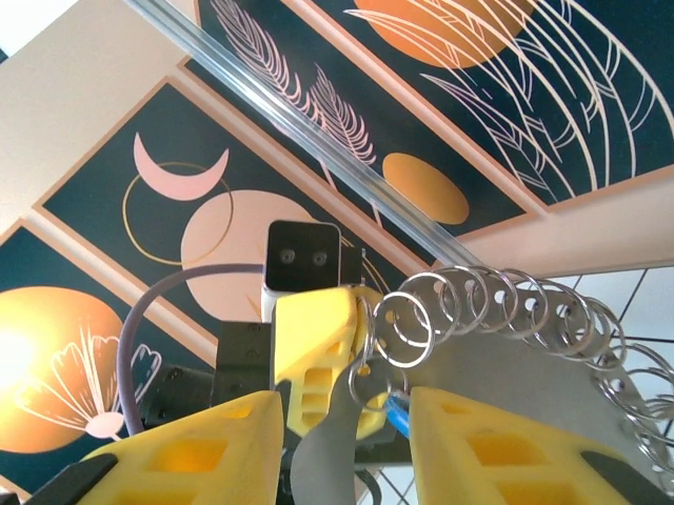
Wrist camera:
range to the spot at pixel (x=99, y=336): 26.9 inches
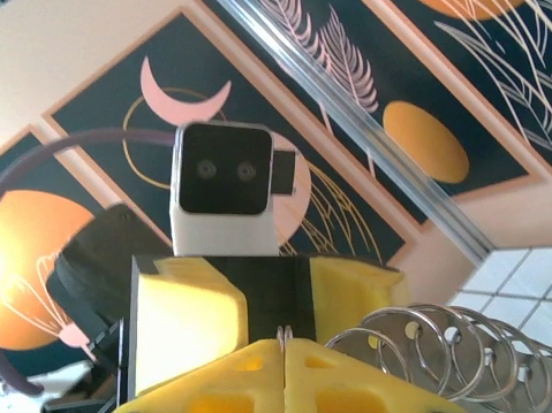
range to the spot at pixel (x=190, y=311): 4.8 inches
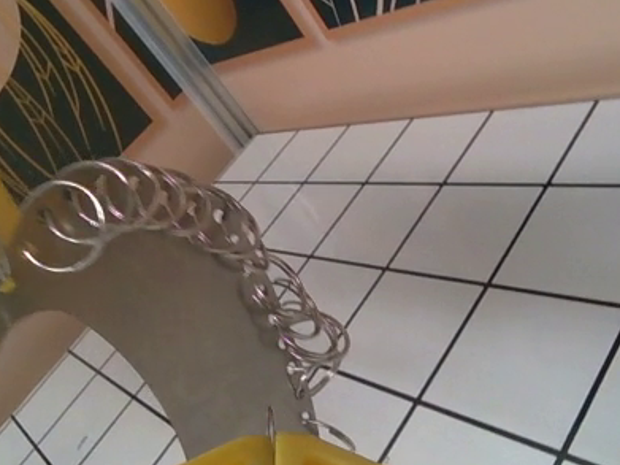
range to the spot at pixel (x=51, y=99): 31.3 inches
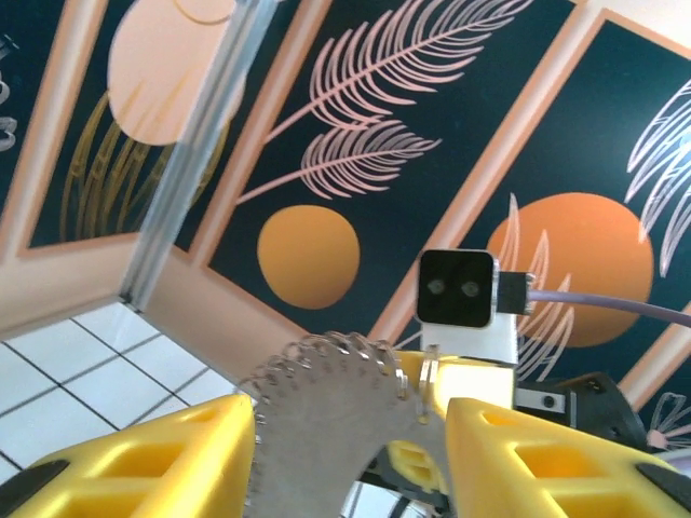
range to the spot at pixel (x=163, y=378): 24.7 inches
